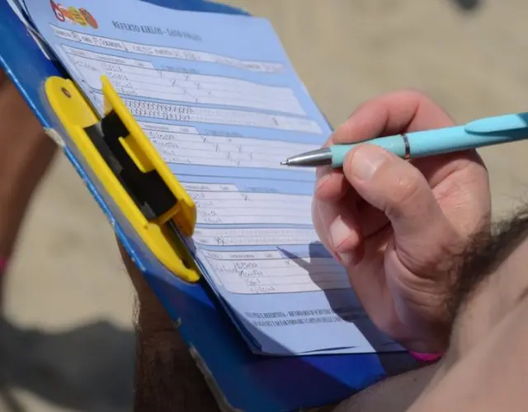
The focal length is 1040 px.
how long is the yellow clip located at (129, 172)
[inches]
Approximately 4.1 in
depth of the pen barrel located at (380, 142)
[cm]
Approximately 46.1 cm
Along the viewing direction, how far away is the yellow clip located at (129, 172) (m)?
Approximately 0.435 m
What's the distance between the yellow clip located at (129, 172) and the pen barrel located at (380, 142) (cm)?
Approximately 11.3 cm
